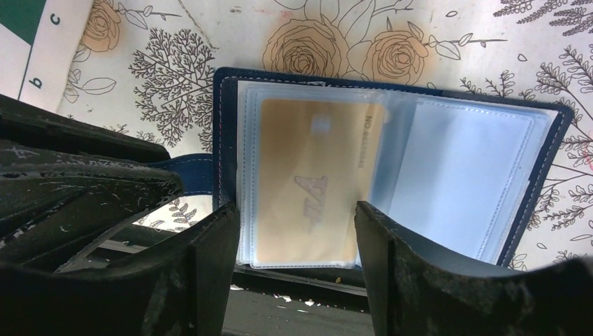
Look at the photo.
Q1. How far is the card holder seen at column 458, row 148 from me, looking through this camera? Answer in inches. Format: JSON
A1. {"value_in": 5.3}

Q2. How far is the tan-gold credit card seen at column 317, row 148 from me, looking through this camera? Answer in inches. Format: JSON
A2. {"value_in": 5.3}

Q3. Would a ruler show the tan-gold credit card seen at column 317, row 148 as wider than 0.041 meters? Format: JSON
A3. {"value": true}

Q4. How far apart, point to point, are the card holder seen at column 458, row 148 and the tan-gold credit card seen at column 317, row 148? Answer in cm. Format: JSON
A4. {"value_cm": 6.3}

